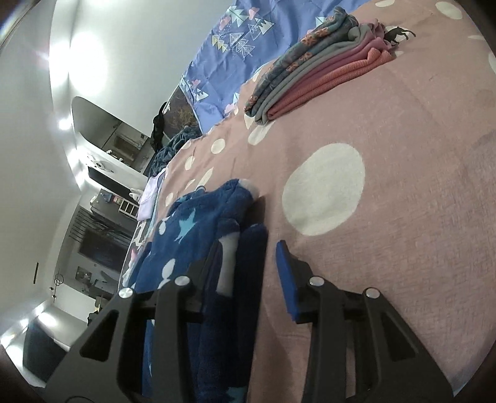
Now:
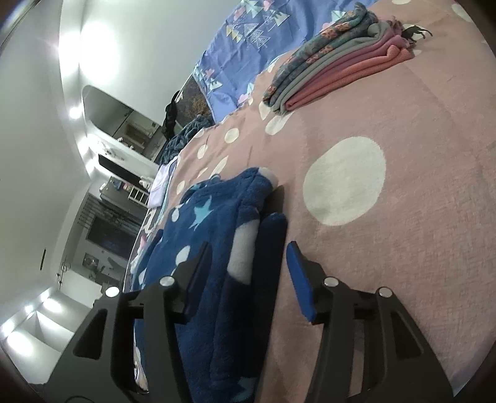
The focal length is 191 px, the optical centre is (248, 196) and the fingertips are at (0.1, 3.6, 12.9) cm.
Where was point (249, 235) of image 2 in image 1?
[229, 248]
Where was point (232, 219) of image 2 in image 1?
[212, 232]
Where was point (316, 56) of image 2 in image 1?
[296, 64]
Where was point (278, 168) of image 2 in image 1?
[259, 178]
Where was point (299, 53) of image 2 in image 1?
[279, 62]
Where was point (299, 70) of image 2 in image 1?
[279, 79]
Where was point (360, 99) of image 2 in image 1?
[340, 104]
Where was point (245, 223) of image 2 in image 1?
[224, 236]
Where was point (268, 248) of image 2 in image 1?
[249, 260]
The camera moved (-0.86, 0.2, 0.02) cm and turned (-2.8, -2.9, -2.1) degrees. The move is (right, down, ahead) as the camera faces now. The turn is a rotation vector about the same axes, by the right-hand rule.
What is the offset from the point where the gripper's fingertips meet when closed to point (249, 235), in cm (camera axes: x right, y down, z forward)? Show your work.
In image 1: (229, 248)
Lens distortion: small
Corrected for the turn = (229, 248) rotated by (2.8, 2.9, 2.1) degrees = (237, 237)
Parallax in x = 237 − 249 = -12 px
Pixels from centre = 237 − 248 = -11 px
Depth = (focal length × move right − pixels from centre × move ahead) ÷ parallax = (191 × (-0.86) − (-11) × 0.02) ÷ (-12) = (-164.26 − (-0.22)) ÷ (-12) = -164.04 ÷ (-12) = 13.7 cm
Right of the camera = (x − centre x) × depth ÷ focal length = (249 − 248) × 13.7 ÷ 191 = 0.1 cm
Down from the camera = (y − centre y) × depth ÷ focal length = (235 − 196) × 13.7 ÷ 191 = 2.8 cm
Offset = (right, down, depth) − fingertips = (0.1, 2.8, 13.7) − (0.1, 3.6, 12.9) = (0.0, -0.8, 0.8) cm
Between the fingers? maybe
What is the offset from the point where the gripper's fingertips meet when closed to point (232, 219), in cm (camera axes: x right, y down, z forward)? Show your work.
In image 1: (212, 232)
Lens distortion: small
Corrected for the turn = (212, 232) rotated by (2.8, 2.9, 2.1) degrees = (221, 221)
Parallax in x = 221 − 232 = -11 px
Pixels from centre = 221 − 248 = -27 px
Depth = (focal length × move right − pixels from centre × move ahead) ÷ parallax = (191 × (-0.86) − (-27) × 0.02) ÷ (-11) = (-164.26 − (-0.54)) ÷ (-11) = -163.72 ÷ (-11) = 14.9 cm
Right of the camera = (x − centre x) × depth ÷ focal length = (232 − 248) × 14.9 ÷ 191 = -1.2 cm
Down from the camera = (y − centre y) × depth ÷ focal length = (219 − 196) × 14.9 ÷ 191 = 1.8 cm
Offset = (right, down, depth) − fingertips = (-1.2, 1.8, 14.9) − (0.1, 3.6, 12.9) = (-1.3, -1.8, 2.0) cm
Between the fingers? no
